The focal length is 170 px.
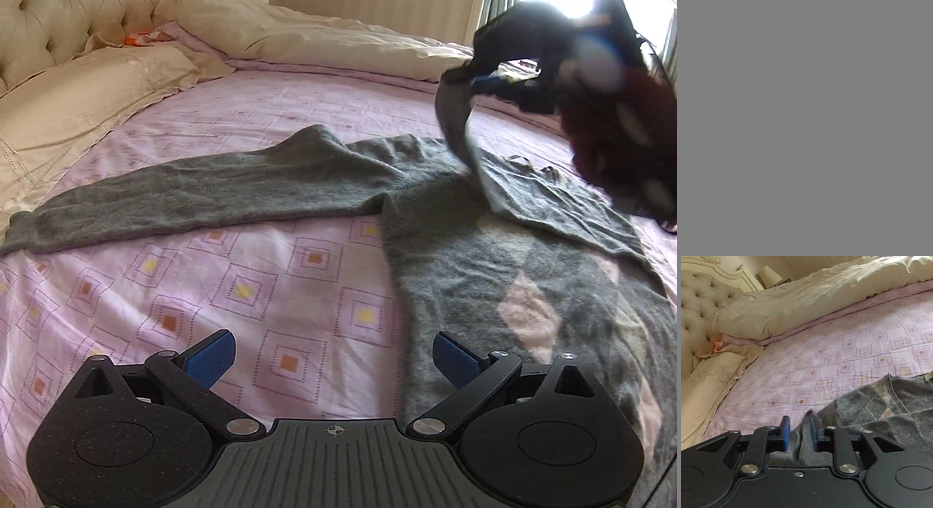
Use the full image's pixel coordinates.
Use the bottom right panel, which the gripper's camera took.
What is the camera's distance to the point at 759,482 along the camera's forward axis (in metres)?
0.05

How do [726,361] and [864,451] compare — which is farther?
[726,361]

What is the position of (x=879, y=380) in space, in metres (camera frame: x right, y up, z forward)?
(0.115, 0.002, 0.248)

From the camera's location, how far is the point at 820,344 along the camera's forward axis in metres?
0.45

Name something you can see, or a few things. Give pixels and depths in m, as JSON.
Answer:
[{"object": "pillow", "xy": [697, 395], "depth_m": 0.520}, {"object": "folded cream duvet", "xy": [820, 297], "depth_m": 0.515}]

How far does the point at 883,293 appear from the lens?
0.44 meters

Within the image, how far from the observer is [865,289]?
0.44 meters

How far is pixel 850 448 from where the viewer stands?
0.07m

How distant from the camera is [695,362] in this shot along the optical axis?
769 mm

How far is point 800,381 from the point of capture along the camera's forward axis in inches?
14.73

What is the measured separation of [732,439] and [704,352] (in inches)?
38.69

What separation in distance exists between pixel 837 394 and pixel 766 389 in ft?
0.68

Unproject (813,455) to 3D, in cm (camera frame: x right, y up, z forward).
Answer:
(0.9, -9.3, 19.9)

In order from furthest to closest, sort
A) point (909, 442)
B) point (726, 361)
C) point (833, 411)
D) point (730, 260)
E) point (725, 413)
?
point (730, 260), point (726, 361), point (725, 413), point (833, 411), point (909, 442)

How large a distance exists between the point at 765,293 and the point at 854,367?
32.89 inches

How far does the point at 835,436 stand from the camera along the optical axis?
87mm

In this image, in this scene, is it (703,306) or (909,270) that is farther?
(703,306)

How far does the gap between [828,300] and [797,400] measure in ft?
1.18
